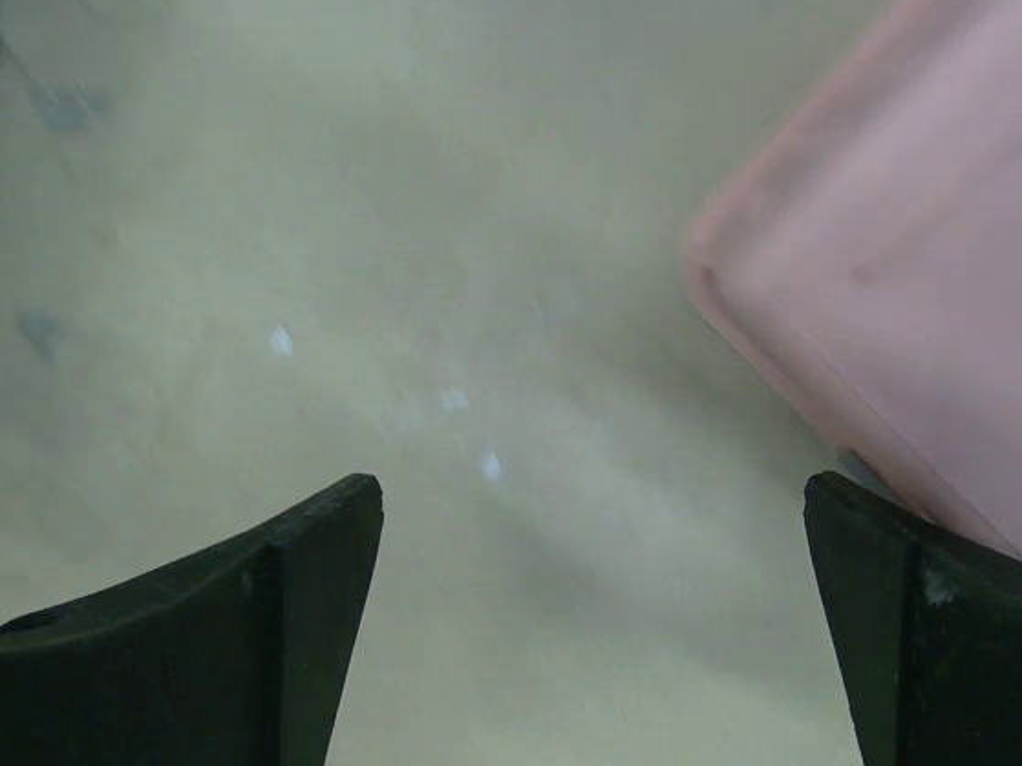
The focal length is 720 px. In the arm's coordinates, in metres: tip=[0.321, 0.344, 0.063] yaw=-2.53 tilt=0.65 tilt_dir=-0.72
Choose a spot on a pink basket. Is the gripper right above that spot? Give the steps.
Pink basket: at (936, 262)
Where the gripper would land: (626, 419)
Gap right in the image ~ 0.076 m
Gap up in the image ~ 0.043 m
Image right, in the arm's axes = (cos(yaw), sin(yaw)) = (cos(-2.53), sin(-2.53)) = (-0.819, -0.574)
Image up, in the arm's axes = (-sin(yaw), cos(yaw)) = (0.574, -0.819)
Move = gap right * image right + gap up * image up = 0.076 * (-0.819, -0.574) + 0.043 * (0.574, -0.819) = (-0.038, -0.079) m
New position = tip + move = (0.321, 0.344) + (-0.038, -0.079) = (0.283, 0.265) m
Distance to move = sqrt((-0.038)**2 + (-0.079)**2) = 0.088 m
Lined up (within 0.02 m)? 0.088 >= 0.02, so no
